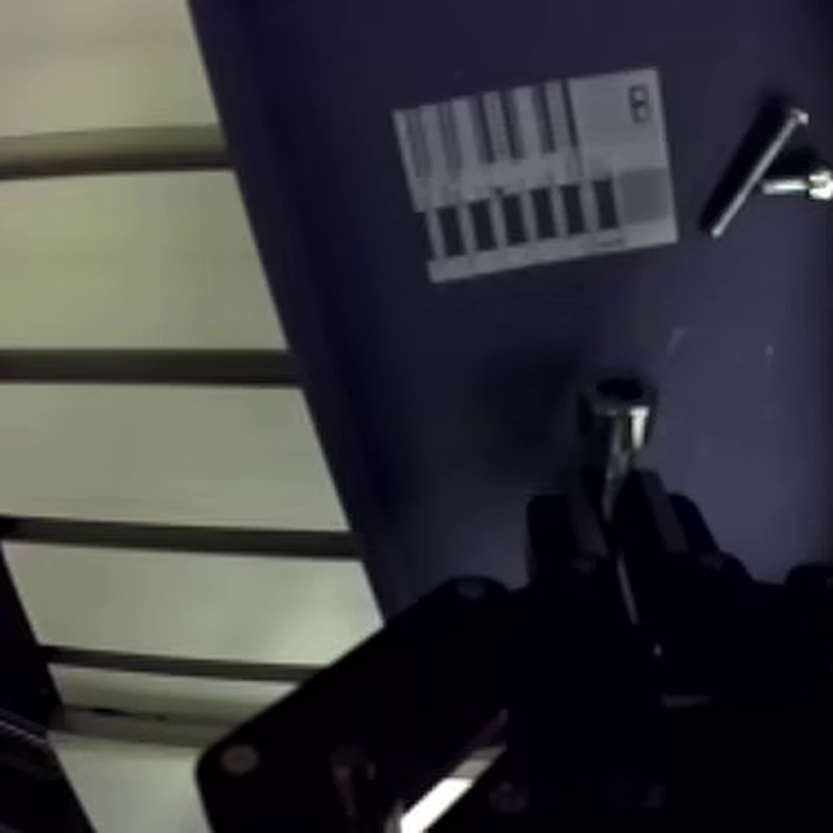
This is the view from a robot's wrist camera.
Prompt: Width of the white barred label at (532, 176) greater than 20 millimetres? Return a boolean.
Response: true

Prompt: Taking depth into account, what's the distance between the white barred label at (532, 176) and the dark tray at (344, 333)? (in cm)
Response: 5.0

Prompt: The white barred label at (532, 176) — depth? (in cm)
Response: 15.7

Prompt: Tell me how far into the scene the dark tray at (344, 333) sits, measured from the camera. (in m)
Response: 0.173

